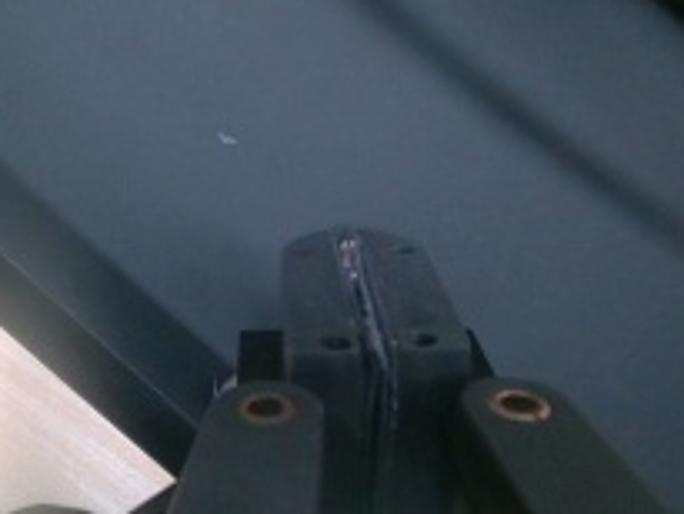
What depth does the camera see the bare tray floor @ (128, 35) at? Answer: Measured from the camera, the bare tray floor @ (128, 35) is 6.6 in away.
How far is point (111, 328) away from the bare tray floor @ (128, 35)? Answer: The distance from point (111, 328) to the bare tray floor @ (128, 35) is 2.8 in.
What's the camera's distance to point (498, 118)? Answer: Seen from the camera, point (498, 118) lies at a depth of 6.8 in.
